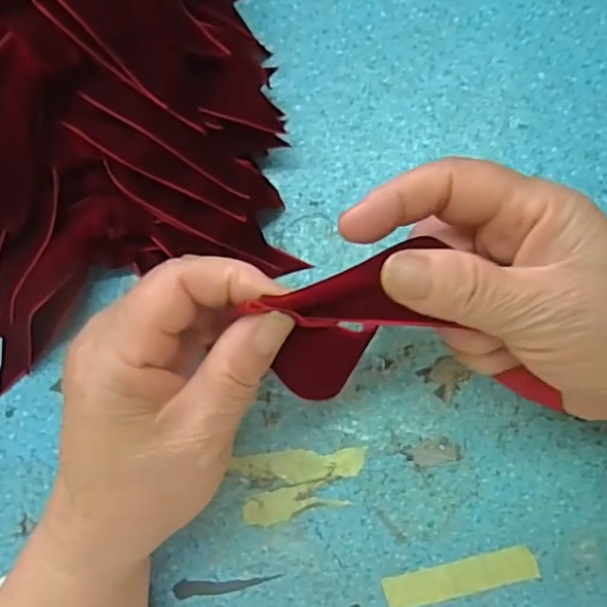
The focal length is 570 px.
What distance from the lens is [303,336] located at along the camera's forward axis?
0.219m

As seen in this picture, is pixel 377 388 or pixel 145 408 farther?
pixel 377 388

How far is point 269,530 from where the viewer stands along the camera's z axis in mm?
284

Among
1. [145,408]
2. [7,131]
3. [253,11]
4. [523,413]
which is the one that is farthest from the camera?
[253,11]

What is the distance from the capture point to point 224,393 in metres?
0.209

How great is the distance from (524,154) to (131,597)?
0.278m

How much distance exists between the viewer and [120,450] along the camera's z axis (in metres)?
0.200

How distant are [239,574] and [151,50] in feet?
0.800

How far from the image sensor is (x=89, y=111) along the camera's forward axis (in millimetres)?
259

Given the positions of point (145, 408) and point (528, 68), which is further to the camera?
point (528, 68)

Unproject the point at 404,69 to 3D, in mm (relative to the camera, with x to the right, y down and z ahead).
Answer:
(52, -115, 300)

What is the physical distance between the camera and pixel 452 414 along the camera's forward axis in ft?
0.921

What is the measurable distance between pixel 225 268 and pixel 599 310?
12.8 centimetres

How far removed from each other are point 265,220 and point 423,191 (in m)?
0.114

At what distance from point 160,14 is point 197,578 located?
0.848ft

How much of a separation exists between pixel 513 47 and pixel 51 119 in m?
0.218

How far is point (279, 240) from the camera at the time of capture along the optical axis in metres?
0.298

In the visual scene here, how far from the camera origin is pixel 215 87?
26.8cm

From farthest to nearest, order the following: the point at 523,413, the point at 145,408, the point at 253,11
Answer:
1. the point at 253,11
2. the point at 523,413
3. the point at 145,408

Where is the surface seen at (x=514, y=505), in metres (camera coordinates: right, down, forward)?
(0.107, 0.103, 0.274)

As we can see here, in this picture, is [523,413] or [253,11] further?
[253,11]

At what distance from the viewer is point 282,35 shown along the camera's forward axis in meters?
0.308

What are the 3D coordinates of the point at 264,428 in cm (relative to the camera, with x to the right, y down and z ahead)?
(-1.9, 6.6, 29.0)
